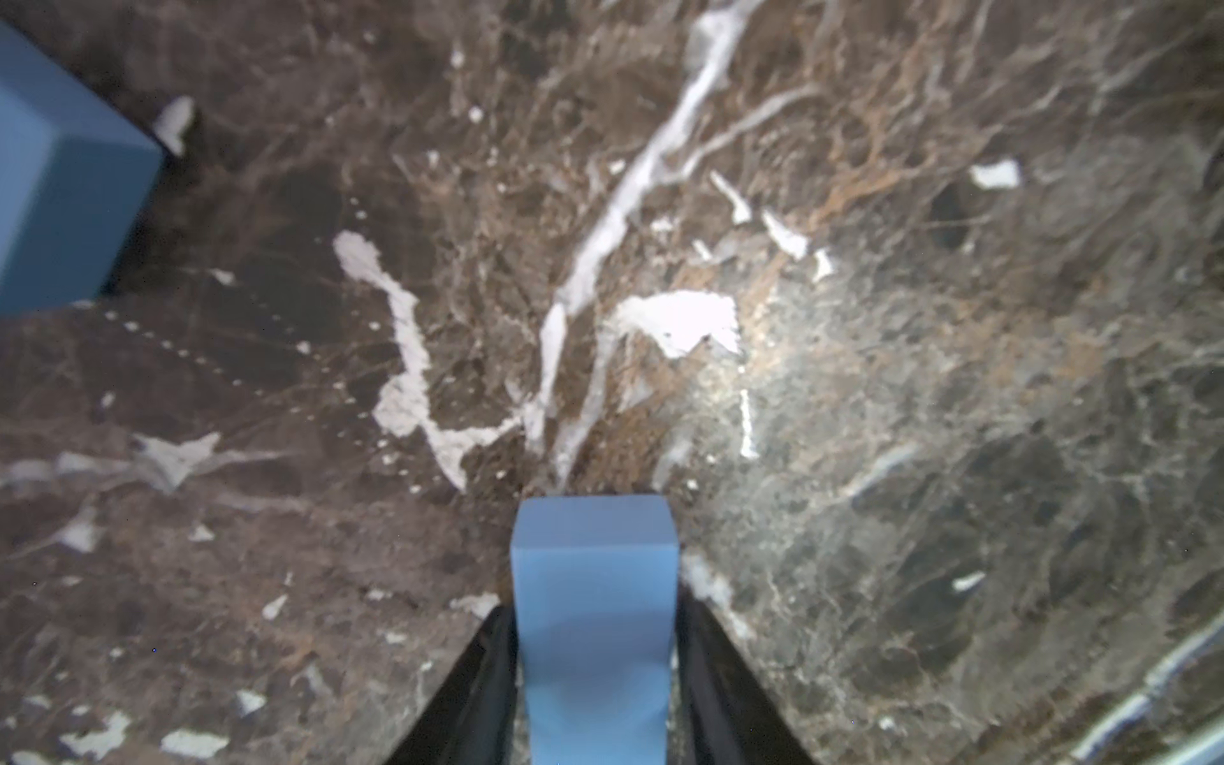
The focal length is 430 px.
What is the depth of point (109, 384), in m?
0.077
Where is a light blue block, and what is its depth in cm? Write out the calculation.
Location: (593, 548)
Endpoints: (518, 630), (673, 630)
Apparent span = 673 - 518 = 155 px
Actual span ≈ 2.8 cm
Depth = focal length * actual span / apparent span = 430 * 2.8 / 155 = 7.8 cm
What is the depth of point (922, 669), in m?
0.105
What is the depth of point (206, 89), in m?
0.063
